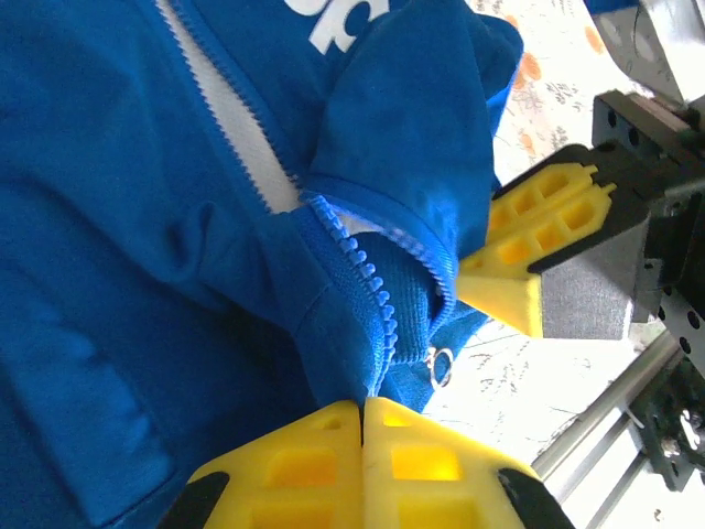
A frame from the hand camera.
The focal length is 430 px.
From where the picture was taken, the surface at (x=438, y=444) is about 7 centimetres away.
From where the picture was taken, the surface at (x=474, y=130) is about 15 centimetres away.
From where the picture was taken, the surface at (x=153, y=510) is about 13 centimetres away.
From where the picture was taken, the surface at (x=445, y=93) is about 15 centimetres away.
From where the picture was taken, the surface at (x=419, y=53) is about 16 centimetres away.
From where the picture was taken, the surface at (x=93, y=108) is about 14 centimetres away.
